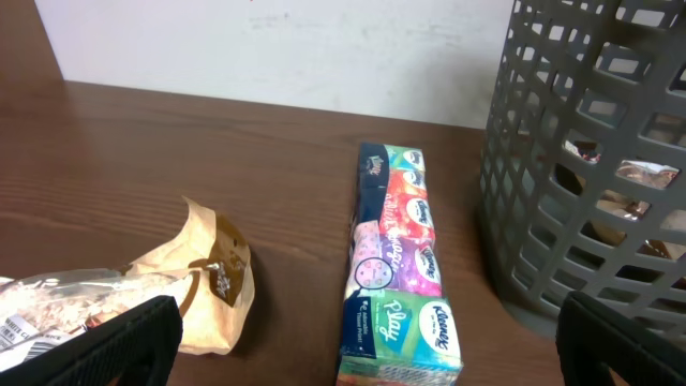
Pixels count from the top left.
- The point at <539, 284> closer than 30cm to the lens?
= Yes.
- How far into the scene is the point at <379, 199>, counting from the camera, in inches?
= 12.2
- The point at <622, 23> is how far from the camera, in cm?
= 15.9
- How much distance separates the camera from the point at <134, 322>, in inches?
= 3.0
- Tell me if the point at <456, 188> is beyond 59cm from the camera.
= No.
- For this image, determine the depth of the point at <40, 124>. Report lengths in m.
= 0.491
